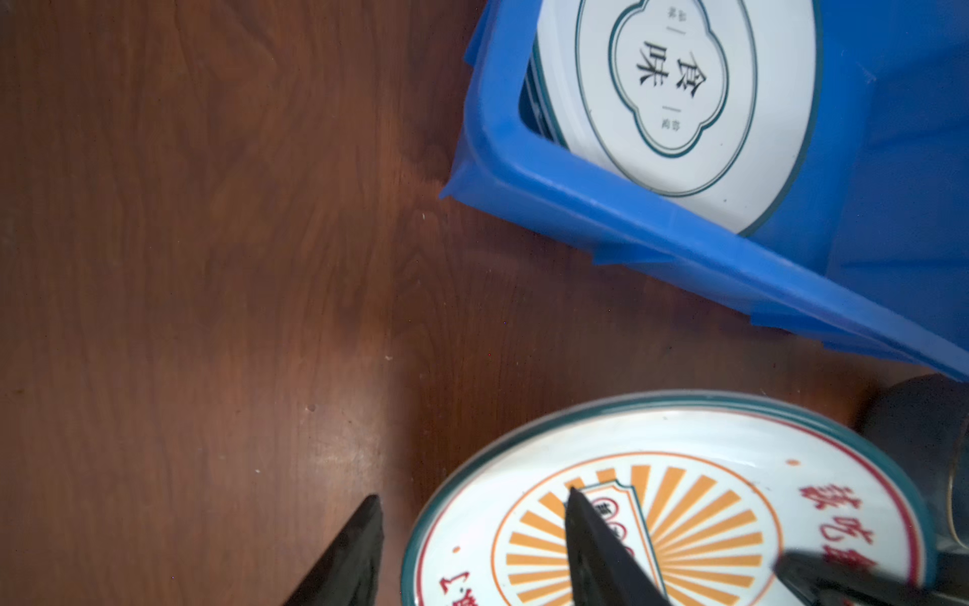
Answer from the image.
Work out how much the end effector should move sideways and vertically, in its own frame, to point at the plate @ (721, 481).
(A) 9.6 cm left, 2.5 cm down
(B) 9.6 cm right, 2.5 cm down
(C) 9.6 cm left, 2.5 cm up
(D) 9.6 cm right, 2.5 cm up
B
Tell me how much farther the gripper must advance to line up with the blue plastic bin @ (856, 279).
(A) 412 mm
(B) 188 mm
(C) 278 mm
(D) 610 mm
B
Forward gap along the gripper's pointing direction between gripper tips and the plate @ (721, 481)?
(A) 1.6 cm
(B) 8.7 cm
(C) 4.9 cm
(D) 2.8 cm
D
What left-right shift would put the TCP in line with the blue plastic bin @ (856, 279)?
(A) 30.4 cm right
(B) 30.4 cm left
A
